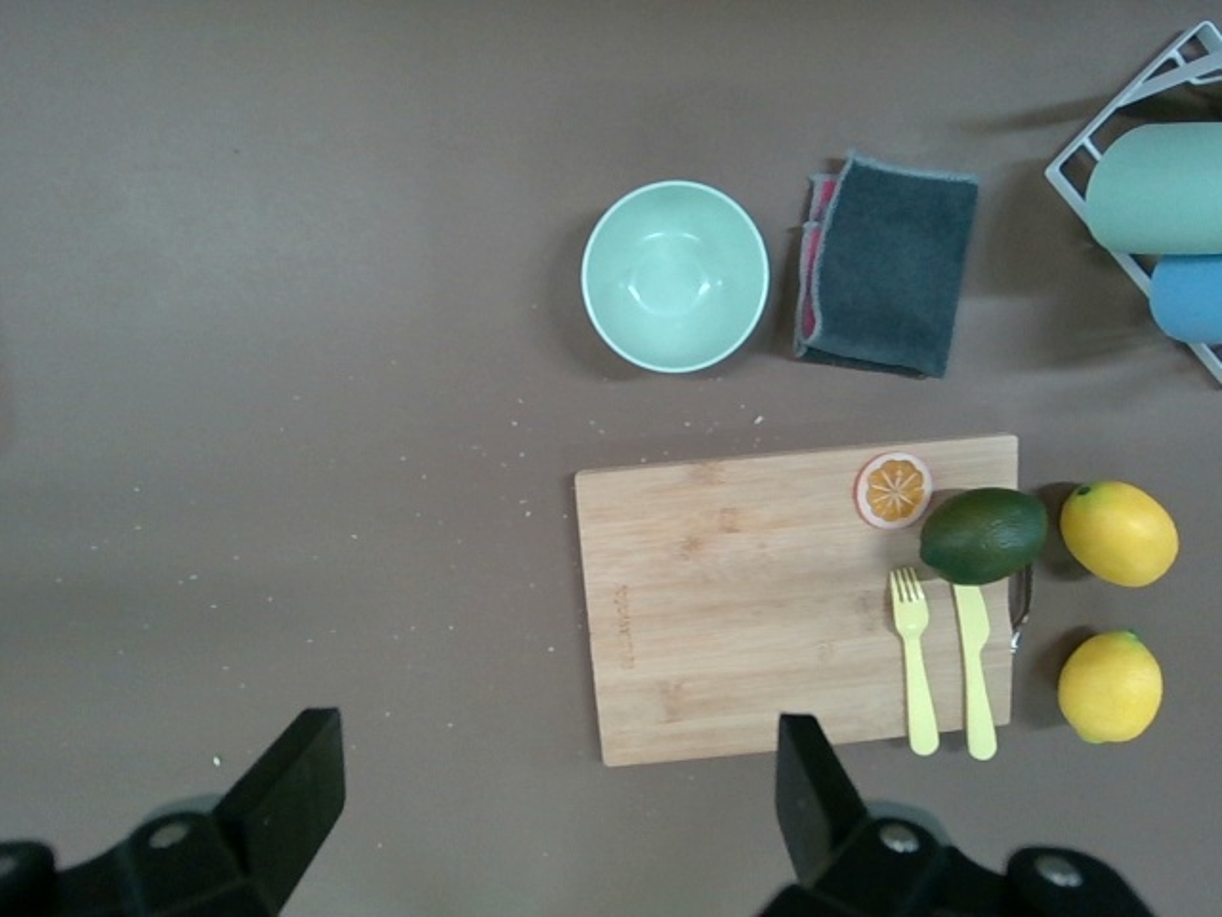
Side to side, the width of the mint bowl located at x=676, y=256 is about 0.121m.
